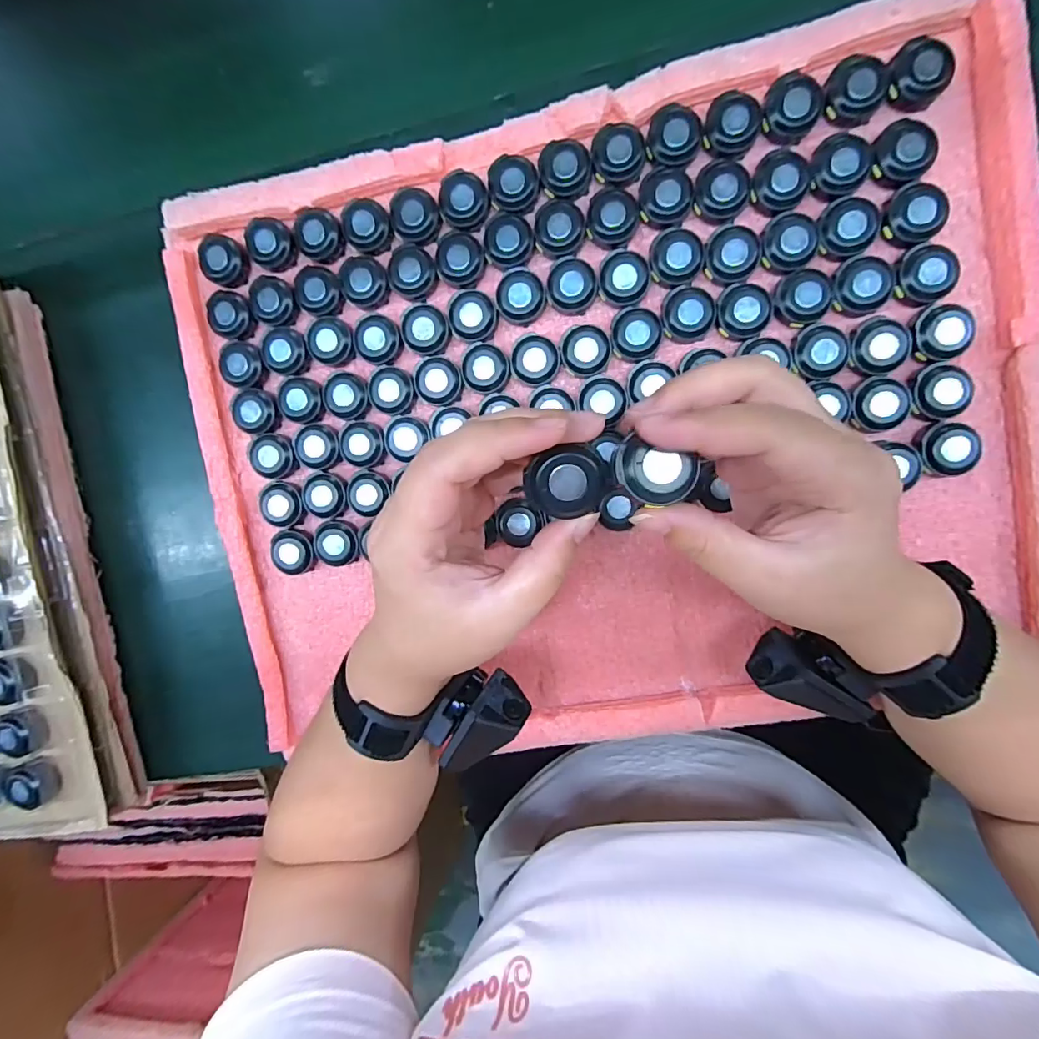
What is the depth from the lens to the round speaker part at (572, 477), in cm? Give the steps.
Opposite edges: (523, 484), (611, 484)
Physical size across the line of sight ≈ 3.2 cm
Size in pixels = 611 − 523 = 88 px
Focal length ≈ 500 px
Depth = focal length × physical size / size in pixels = 500 × 3.2 / 88 = 18.2 cm
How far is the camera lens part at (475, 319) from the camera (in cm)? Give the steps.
Opposite edges: (472, 290), (472, 341)
Physical size across the line of sight ≈ 3.1 cm
Size in pixels = 341 − 290 = 51 px
Depth = focal length × physical size / size in pixels = 500 × 3.1 / 51 = 30.4 cm
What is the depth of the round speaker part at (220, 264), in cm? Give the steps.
Opposite edges: (223, 235), (223, 287)
Physical size across the line of sight ≈ 3.3 cm
Size in pixels = 287 − 235 = 52 px
Depth = focal length × physical size / size in pixels = 500 × 3.3 / 52 = 31.7 cm
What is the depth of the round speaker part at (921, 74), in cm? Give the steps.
Opposite edges: (921, 36), (921, 109)
Physical size across the line of sight ≈ 3.8 cm
Size in pixels = 109 − 36 = 73 px
Depth = focal length × physical size / size in pixels = 500 × 3.8 / 73 = 26.0 cm
